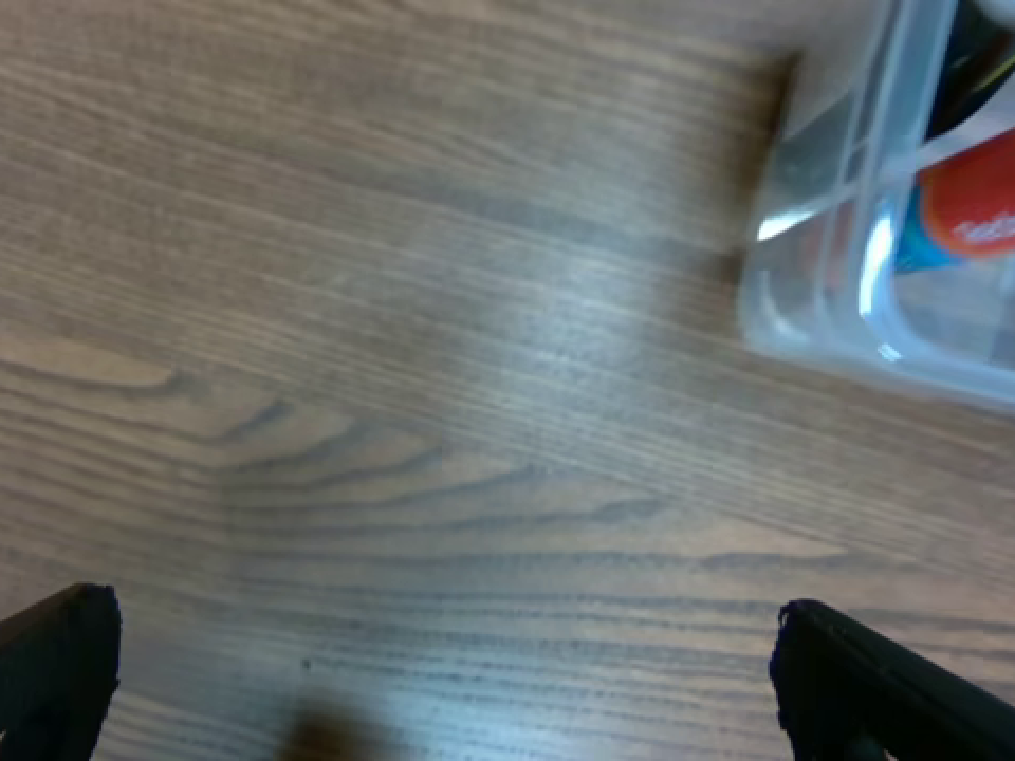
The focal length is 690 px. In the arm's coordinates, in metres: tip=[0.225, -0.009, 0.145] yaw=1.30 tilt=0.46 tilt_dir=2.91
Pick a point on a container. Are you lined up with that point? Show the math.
Container: at (942, 330)
Where the gripper would land: (450, 480)
Gap right in the image ≈ 0.174 m
Gap up in the image ≈ 0.056 m
Image right, in the arm's axes = (cos(yaw), sin(yaw)) = (cos(1.30), sin(1.30)) = (0.267, 0.964)
Image up, in the arm's axes = (-sin(yaw), cos(yaw)) = (-0.964, 0.267)
Move = gap right × image right + gap up × image up = 0.174 × (0.267, 0.964) + 0.056 × (-0.964, 0.267) = (-0.008, 0.183) m
New position = tip + move = (0.225, -0.009) + (-0.008, 0.183) = (0.217, 0.174) m
Length of the move = √((-0.008)² + 0.183²) = 0.183 m
Lined up (within 0.02 m)? 0.183 ≥ 0.02, so no
